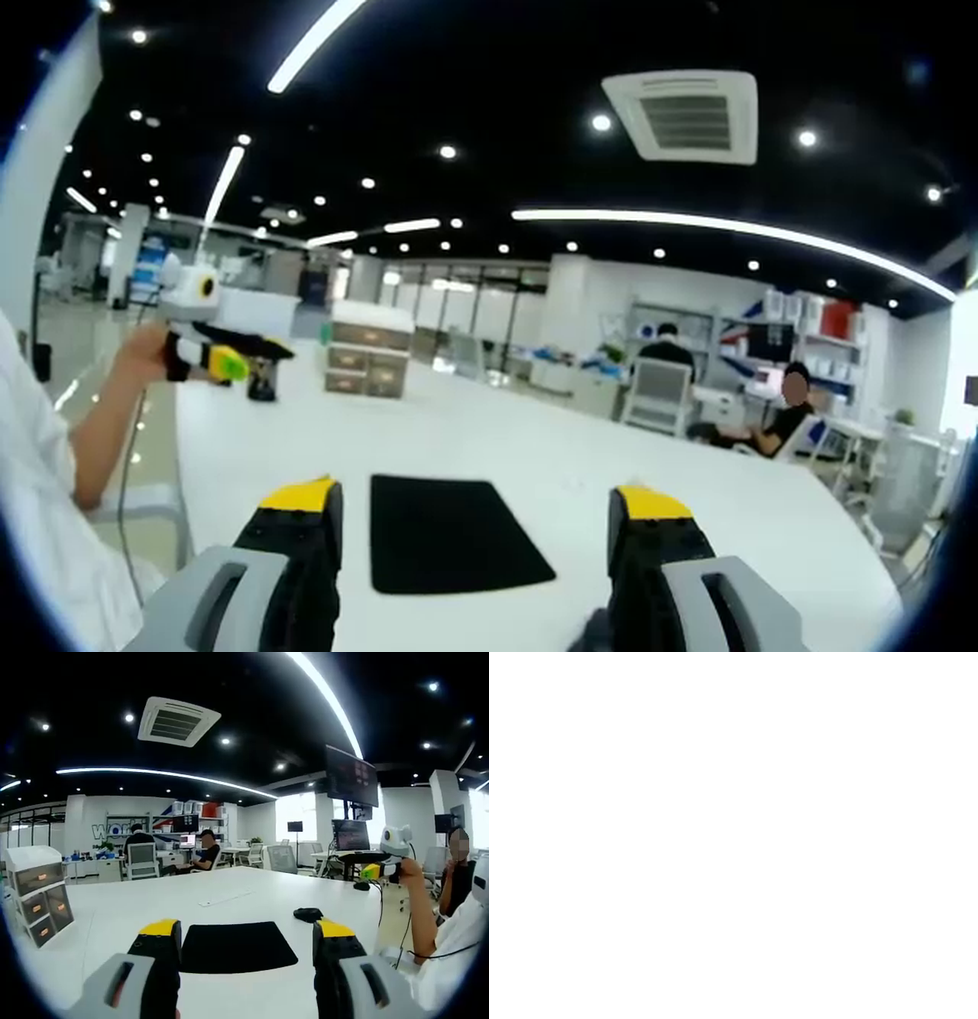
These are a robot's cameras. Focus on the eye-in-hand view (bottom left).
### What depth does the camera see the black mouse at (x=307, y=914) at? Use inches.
17.2 inches

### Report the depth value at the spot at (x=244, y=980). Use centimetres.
21.8 centimetres

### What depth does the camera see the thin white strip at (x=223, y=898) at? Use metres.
0.661 metres

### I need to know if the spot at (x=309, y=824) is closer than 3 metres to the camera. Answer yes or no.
no

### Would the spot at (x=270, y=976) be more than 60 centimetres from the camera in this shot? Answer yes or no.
no

